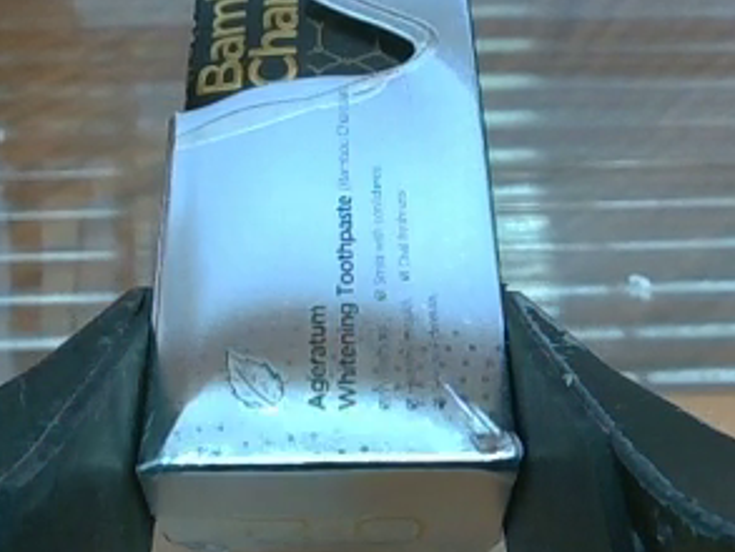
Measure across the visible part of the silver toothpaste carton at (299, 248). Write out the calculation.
Actual span ≈ 4.5 cm
Edge pixels: (161, 244), (494, 254)
Apparent span = √((494 − 161)² + (254 − 244)²) = 333 px
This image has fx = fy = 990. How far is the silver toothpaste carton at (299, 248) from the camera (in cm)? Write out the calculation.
Distance = focal length × actual span ÷ apparent span = 990 × 4.5 ÷ 333 = 13.4 cm
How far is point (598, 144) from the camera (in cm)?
24.3
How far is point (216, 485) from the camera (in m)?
0.120
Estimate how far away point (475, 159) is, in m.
0.143
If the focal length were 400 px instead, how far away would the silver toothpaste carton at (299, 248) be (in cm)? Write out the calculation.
Distance = focal length × actual span ÷ apparent span = 400 × 4.5 ÷ 333 = 5.4 cm
